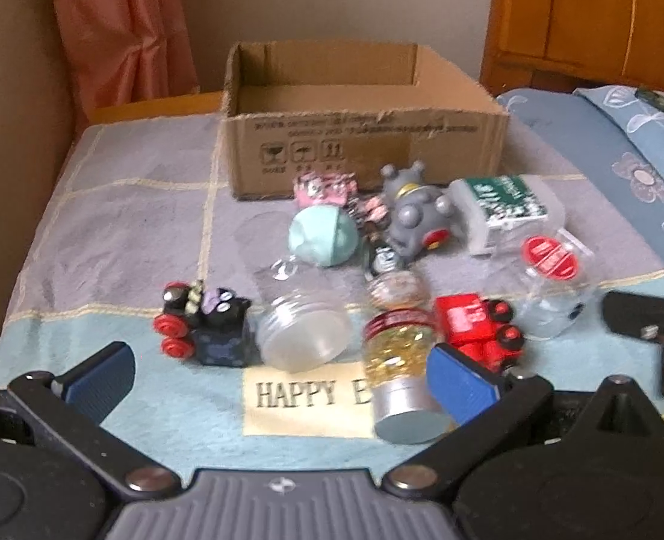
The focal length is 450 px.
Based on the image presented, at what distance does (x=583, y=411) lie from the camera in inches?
3.06

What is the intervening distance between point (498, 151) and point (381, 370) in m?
0.259

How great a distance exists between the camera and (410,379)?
0.698 feet

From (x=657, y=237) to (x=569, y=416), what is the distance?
0.651m

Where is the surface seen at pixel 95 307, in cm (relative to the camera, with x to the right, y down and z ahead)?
(-16.1, 2.8, 27.7)

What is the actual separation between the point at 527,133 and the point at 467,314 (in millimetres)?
365

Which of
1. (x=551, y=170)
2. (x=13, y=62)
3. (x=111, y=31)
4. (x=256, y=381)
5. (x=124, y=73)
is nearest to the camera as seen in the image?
(x=256, y=381)

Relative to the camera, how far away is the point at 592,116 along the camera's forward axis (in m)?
0.821

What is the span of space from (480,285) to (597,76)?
0.889 metres

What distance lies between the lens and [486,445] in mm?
72

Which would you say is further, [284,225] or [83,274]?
[284,225]

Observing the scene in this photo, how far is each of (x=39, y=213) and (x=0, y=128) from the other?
0.182m

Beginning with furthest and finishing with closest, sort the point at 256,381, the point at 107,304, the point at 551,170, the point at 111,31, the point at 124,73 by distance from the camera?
the point at 124,73
the point at 111,31
the point at 551,170
the point at 107,304
the point at 256,381

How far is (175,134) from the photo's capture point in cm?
45.4

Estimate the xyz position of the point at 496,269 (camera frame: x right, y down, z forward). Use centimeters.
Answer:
(12.8, 0.1, 33.4)

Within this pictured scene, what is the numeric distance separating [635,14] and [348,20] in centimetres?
73.7

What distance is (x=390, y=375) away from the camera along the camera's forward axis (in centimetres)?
22.0

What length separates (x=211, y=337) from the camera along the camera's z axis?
23.8cm

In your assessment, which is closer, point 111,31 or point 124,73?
point 111,31

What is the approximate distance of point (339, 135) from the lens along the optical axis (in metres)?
0.350

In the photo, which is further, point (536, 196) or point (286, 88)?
point (286, 88)

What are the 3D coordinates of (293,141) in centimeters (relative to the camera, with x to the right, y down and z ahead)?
(-3.0, -10.1, 34.6)

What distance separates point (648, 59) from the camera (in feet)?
2.753
